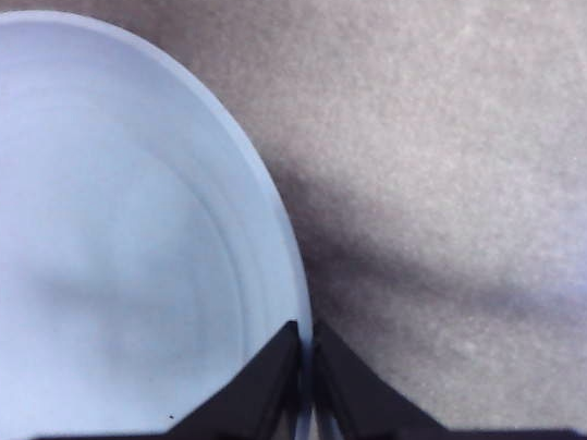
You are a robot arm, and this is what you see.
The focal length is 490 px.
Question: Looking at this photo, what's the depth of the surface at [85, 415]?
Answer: 16.5 centimetres

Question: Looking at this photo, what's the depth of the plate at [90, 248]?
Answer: 16.8 centimetres

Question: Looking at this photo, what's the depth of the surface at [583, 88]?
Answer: 14.6 centimetres

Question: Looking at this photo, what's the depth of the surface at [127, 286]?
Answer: 16.6 centimetres

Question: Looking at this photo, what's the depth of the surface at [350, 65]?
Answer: 16.1 centimetres

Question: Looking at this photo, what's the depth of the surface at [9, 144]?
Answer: 16.6 centimetres

